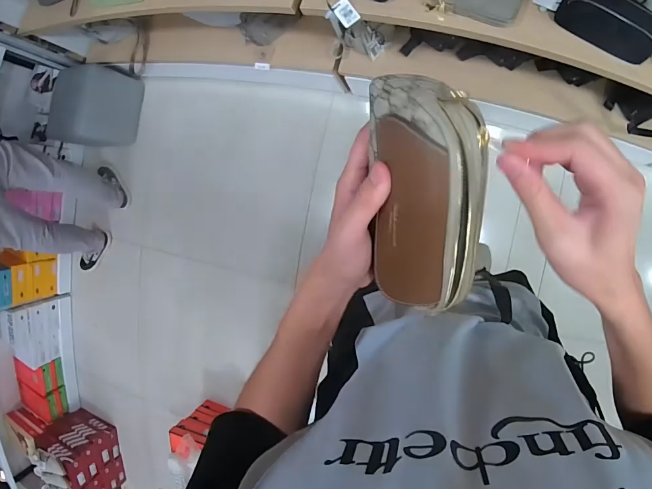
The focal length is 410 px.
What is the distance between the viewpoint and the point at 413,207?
289 mm

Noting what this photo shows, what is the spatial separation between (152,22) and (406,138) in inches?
59.98

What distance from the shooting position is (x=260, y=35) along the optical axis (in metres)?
1.150

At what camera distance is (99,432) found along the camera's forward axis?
1674mm

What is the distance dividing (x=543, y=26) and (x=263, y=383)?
2.696ft

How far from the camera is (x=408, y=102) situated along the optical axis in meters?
0.262

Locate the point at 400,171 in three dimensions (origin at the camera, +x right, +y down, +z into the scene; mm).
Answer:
(53, -52, 286)

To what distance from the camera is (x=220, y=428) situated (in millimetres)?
390

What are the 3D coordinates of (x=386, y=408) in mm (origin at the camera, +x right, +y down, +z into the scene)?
(42, 127, 294)

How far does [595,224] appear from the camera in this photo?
0.220 meters

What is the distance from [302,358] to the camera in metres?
0.404

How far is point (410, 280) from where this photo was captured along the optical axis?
330 millimetres

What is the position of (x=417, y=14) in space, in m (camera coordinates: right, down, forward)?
(0.162, -0.477, 0.729)

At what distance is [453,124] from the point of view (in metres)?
0.248
